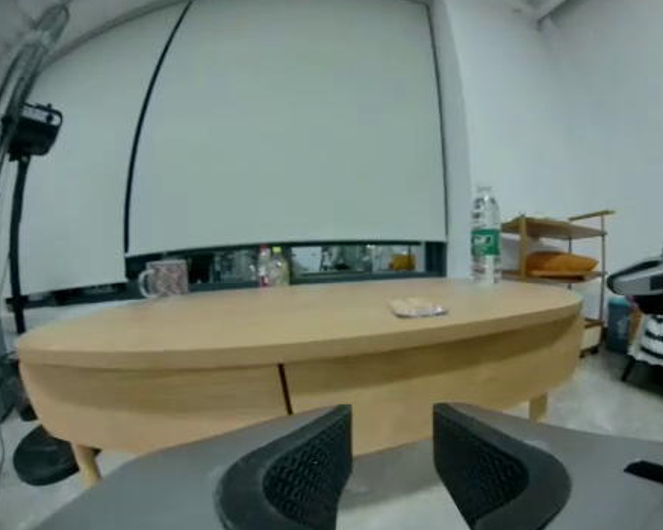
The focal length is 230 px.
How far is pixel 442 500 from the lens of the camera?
30.2cm

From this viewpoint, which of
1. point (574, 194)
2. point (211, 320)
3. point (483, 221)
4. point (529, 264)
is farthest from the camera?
point (574, 194)

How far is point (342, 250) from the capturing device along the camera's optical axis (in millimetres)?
1257

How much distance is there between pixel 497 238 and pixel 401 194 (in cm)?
82.8

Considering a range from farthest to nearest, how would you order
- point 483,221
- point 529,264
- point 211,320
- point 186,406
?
point 529,264, point 483,221, point 211,320, point 186,406

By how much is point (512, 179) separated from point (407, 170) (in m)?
0.57

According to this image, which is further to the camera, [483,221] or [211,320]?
[483,221]

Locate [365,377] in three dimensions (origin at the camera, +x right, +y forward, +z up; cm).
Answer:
(2.6, 17.5, -9.4)

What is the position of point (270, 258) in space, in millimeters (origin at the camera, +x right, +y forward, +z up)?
(-266, 1014, 31)

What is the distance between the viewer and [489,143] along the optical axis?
95.3 centimetres

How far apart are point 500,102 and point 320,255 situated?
4.469 ft

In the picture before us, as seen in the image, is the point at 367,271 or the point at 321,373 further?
the point at 367,271

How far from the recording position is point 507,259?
37.71 inches

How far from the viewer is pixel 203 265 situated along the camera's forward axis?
1.14 m

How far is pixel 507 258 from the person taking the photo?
0.96 metres

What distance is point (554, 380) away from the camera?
0.19 metres

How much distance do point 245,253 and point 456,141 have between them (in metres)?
1.23

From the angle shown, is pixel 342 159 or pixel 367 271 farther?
pixel 367 271

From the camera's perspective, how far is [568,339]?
19.1 centimetres

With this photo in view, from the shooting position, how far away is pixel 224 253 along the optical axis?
113.0 cm

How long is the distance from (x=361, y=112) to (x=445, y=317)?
1.27 metres

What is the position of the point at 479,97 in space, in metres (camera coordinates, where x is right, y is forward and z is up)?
(0.734, 0.950, 0.949)

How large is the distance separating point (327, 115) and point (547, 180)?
132.3 centimetres
